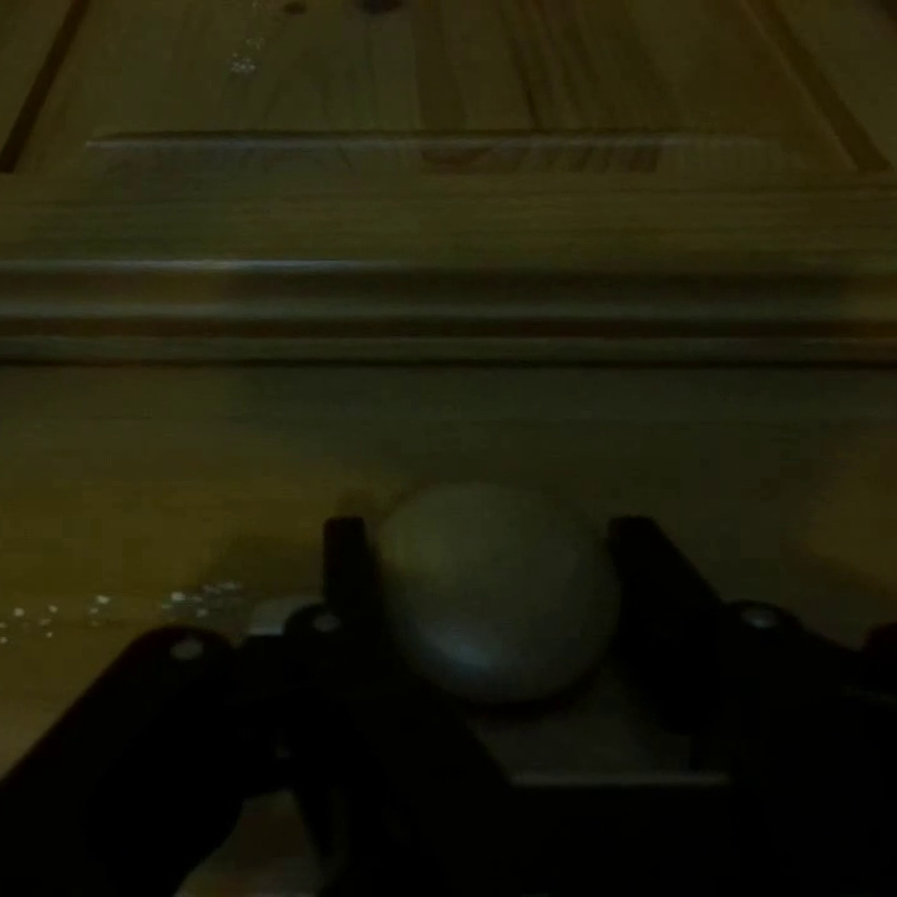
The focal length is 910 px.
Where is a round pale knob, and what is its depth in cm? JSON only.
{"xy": [496, 593], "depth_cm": 16.3}
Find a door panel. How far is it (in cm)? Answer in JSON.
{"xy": [422, 207], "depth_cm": 27.5}
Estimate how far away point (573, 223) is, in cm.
26.7
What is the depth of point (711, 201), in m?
0.273
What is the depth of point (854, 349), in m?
0.231
